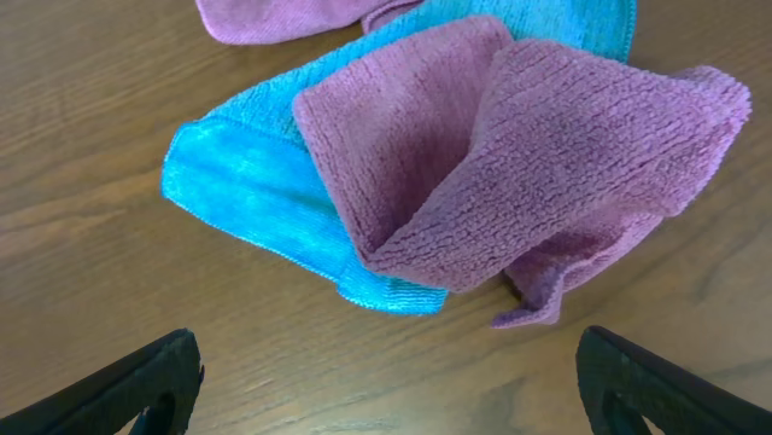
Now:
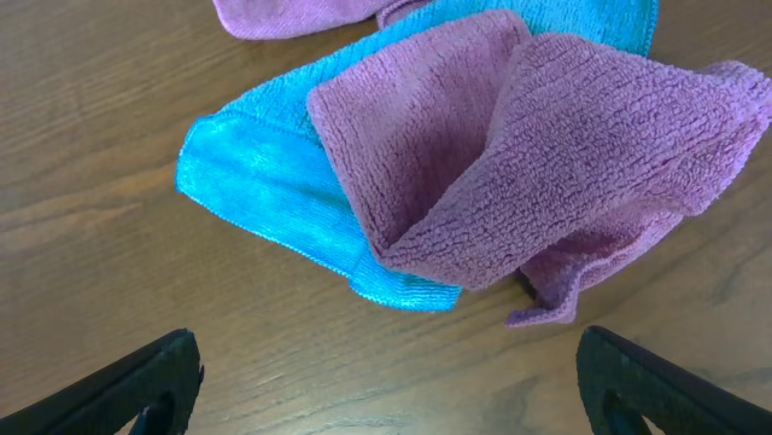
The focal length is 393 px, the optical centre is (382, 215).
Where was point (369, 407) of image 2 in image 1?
[358, 411]
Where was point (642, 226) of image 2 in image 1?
[623, 227]
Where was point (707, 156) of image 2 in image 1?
[683, 158]
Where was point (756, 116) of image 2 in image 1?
[729, 119]
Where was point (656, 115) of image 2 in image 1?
[633, 119]
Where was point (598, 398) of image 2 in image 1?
on the gripper
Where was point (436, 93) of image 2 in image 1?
[420, 98]
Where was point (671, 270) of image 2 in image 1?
[652, 269]
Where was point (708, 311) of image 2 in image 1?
[689, 309]
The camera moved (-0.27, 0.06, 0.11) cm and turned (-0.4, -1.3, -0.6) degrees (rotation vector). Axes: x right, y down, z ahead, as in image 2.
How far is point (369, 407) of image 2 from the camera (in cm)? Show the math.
Match in image 1: (358, 411)
Lens distortion: small
Without the rotation = (358, 411) rotated by (0.4, 1.3, 0.6) degrees = (365, 407)
Parallax in x = 365 - 369 = -4 px, too small to triangulate
Estimated depth ~ 21.1 cm
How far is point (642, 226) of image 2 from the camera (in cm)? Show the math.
Match in image 1: (623, 227)
Lens distortion: small
Without the rotation = (623, 227) rotated by (0.4, 1.3, 0.6) degrees = (635, 227)
Parallax in x = 635 - 642 = -7 px, too small to triangulate
Estimated depth ~ 17.6 cm
